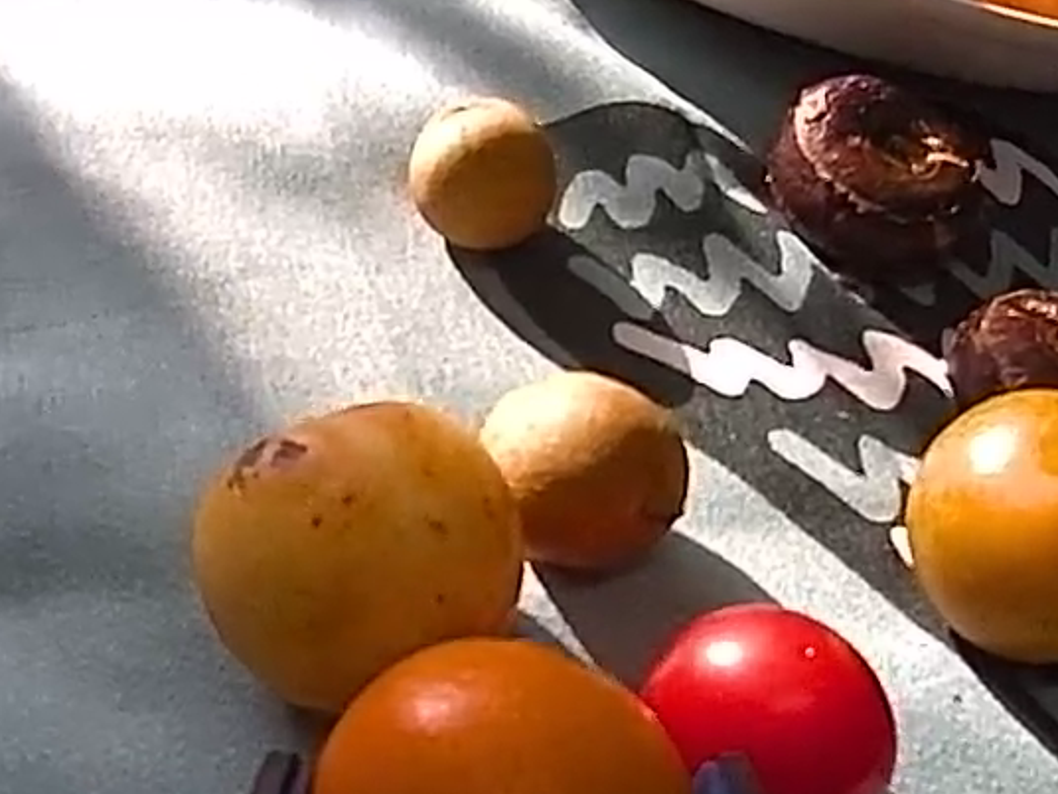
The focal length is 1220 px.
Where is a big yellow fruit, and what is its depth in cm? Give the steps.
Location: (360, 550)
Endpoints: (210, 619), (504, 475)
Size in the image = √((504 − 210)² + (619 − 475)²) = 327 px
Physical size ≈ 3.8 cm
Depth = focal length × physical size ÷ size in the image = 1220 × 3.8 ÷ 327 = 14.2 cm
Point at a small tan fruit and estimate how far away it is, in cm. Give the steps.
Location: (587, 471)
Endpoints: (555, 374), (633, 564)
Size in the image = √((633 − 555)² + (564 − 374)²) = 205 px
Physical size ≈ 2.7 cm
Depth = focal length × physical size ÷ size in the image = 1220 × 2.7 ÷ 205 = 16.1 cm
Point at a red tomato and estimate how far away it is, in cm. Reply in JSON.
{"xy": [774, 727], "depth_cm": 13.1}
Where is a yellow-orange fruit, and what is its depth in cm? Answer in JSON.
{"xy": [1051, 526], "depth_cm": 14.6}
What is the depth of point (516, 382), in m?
0.191
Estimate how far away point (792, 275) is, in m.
0.218
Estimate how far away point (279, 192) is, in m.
0.209
